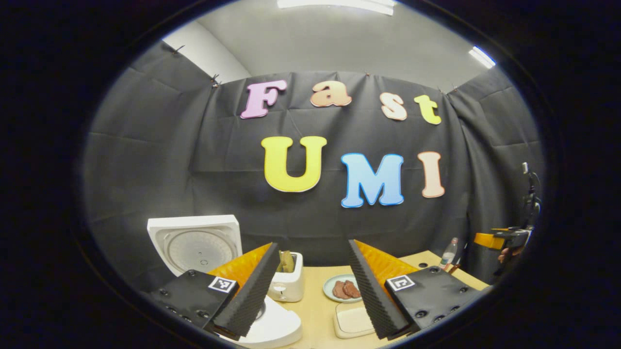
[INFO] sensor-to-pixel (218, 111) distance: 0.888 meters
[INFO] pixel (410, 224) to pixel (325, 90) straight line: 1.074 meters
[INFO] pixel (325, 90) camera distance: 0.850 meters
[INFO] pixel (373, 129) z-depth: 0.805 meters
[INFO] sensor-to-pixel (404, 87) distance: 0.805 meters
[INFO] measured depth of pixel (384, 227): 0.759 meters
